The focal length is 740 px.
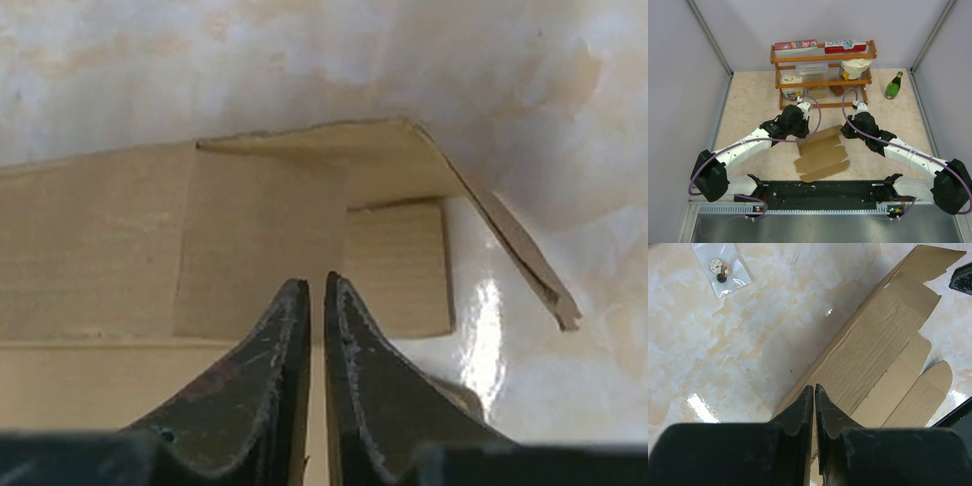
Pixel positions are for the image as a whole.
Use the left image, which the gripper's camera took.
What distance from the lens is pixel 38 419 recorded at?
32.1cm

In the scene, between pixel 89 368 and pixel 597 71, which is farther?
pixel 89 368

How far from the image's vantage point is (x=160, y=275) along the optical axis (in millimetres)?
177

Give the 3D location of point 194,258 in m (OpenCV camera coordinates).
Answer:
(-0.030, 0.004, 0.175)

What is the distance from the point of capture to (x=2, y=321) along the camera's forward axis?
0.197 m

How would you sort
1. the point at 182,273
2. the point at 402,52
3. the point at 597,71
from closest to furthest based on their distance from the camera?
the point at 182,273
the point at 597,71
the point at 402,52

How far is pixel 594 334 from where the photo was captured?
0.232m

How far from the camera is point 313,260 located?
0.586 ft

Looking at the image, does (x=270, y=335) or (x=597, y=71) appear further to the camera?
(x=597, y=71)

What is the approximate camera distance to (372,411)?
8.5cm

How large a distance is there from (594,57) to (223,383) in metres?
0.184

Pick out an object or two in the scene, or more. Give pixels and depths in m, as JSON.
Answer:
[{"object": "box", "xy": [17, 244], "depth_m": 0.201}]

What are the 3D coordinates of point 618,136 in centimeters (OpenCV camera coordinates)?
(9.2, -3.3, 22.7)

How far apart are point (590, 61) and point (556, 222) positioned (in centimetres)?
5.3

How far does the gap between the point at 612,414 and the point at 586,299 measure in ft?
0.119

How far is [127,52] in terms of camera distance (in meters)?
0.300

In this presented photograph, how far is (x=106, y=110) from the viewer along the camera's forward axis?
305mm

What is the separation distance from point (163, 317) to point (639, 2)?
171 mm
